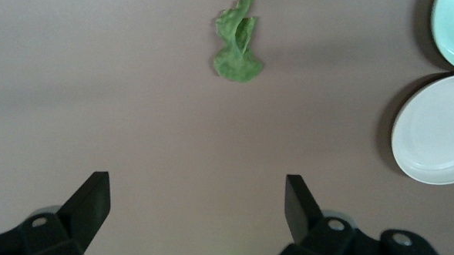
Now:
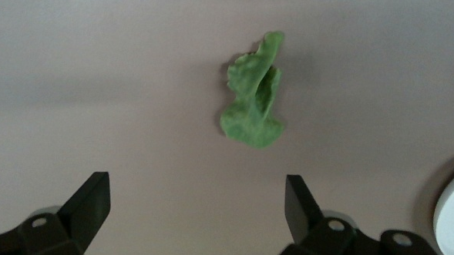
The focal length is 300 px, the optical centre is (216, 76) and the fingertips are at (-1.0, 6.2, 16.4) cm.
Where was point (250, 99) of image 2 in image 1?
[231, 38]
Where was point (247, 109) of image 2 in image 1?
[230, 47]
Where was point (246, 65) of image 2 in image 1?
[228, 16]
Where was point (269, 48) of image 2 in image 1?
[244, 3]
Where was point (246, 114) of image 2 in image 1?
[230, 51]
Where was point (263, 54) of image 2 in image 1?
[240, 7]
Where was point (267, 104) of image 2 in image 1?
[245, 43]
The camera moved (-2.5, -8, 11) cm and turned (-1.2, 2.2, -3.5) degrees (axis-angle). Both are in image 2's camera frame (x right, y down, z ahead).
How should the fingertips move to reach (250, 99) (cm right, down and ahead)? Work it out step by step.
Same point in image 1: (231, 38)
Lens distortion: small
Without the rotation = (231, 38) rotated by (1.2, -2.2, 3.5) degrees = (222, 32)
Shift in y = 32 − 99 = -67 px
Pixels from centre = 32 − 76 = -44 px
Depth = (focal length × move down − pixels from centre × move ahead) / shift = (300 × (-8) − (-44) × 11) / (-67) = (-2400 − (-484)) / (-67) = -1916 / (-67) = 28.6 cm
Right of the camera = (x − centre x) × depth / focal length = (250 − 216) × 28.6 / 300 = 3.2 cm
Down from the camera = (y − centre y) × depth / focal length = (99 − 76) × 28.6 / 300 = 2.2 cm
From the fingertips = (right, down, depth) − fingertips = (3.2, 2.2, 28.6) − (-1.0, 6.2, 16.4) = (4.2, -4.0, 12.2) cm
If I closed now, would that point be between the fingertips? no
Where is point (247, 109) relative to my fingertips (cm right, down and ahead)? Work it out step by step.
Same point in image 1: (230, 47)
Lens distortion: small
Without the rotation = (230, 47) rotated by (1.2, -2.2, 3.5) degrees = (220, 41)
Shift in y = 41 − 109 = -68 px
Pixels from centre = 41 − 76 = -35 px
Depth = (focal length × move down − pixels from centre × move ahead) / shift = (300 × (-8) − (-35) × 11) / (-68) = (-2400 − (-385)) / (-68) = -2015 / (-68) = 29.6 cm
Right of the camera = (x − centre x) × depth / focal length = (247 − 216) × 29.6 / 300 = 3.1 cm
Down from the camera = (y − centre y) × depth / focal length = (109 − 76) × 29.6 / 300 = 3.3 cm
From the fingertips = (right, down, depth) − fingertips = (3.1, 3.3, 29.6) − (-1.0, 6.2, 16.4) = (4.1, -2.9, 13.2) cm
If I closed now, would that point be between the fingertips? no
